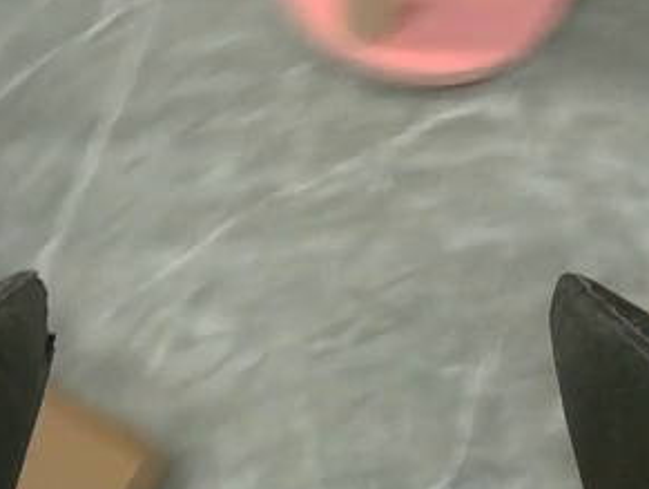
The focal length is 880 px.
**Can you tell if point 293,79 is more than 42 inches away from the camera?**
no

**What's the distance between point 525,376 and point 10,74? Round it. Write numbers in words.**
thirteen inches

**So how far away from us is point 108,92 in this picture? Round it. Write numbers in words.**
nineteen inches

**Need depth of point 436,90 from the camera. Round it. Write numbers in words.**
twenty inches

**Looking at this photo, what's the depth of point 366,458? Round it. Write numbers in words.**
seventeen inches

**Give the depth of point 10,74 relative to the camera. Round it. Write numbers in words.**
nineteen inches

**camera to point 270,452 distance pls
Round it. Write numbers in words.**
seventeen inches

